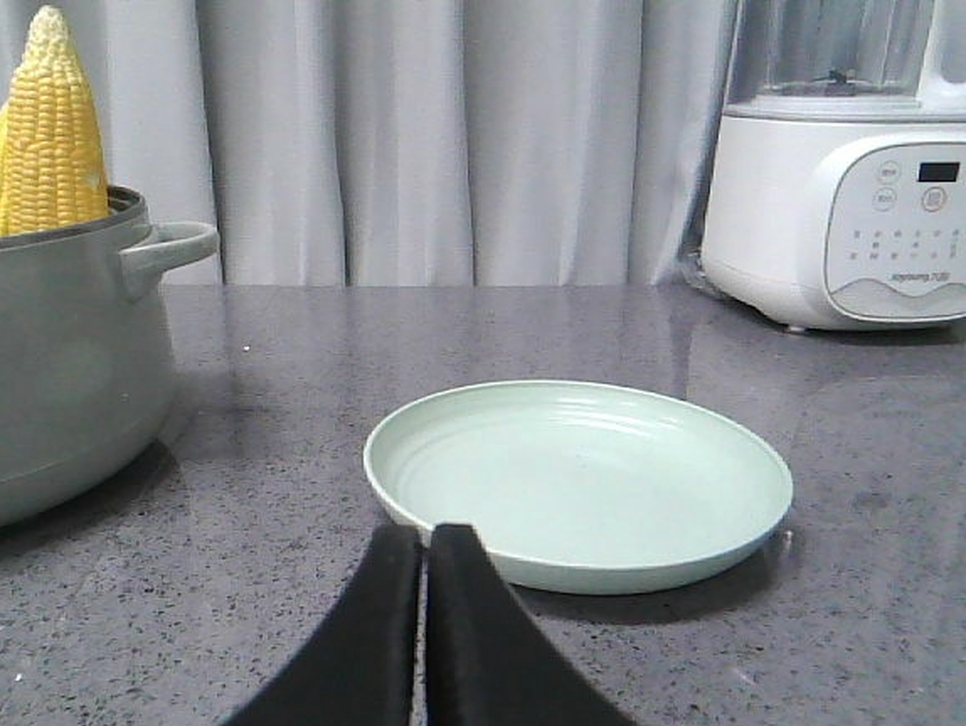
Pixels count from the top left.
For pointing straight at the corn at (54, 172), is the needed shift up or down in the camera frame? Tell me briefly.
Needs to go up.
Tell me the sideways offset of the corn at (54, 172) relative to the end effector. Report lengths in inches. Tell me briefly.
From here, 7.1 inches to the left.
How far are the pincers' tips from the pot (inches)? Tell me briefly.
Close to 11.2 inches.
